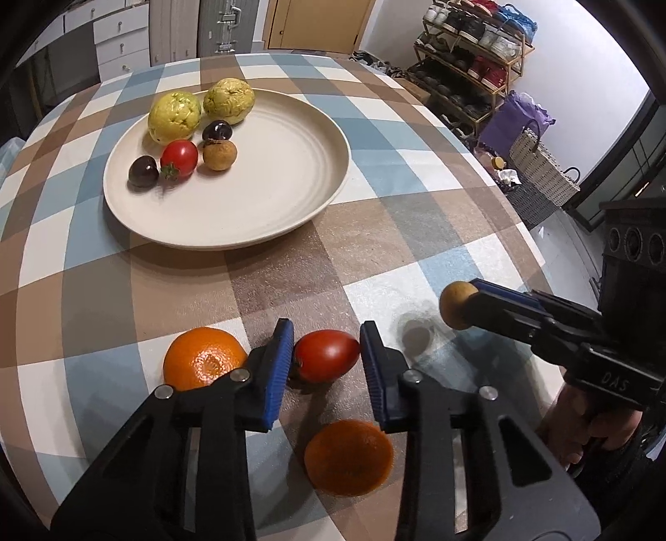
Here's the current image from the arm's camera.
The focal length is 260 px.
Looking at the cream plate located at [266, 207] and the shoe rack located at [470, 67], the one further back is the shoe rack.
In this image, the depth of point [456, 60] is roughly 115 centimeters.
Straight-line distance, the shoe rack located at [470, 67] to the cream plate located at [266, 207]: 181 centimeters.
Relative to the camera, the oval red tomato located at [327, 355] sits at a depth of 13 centimeters.
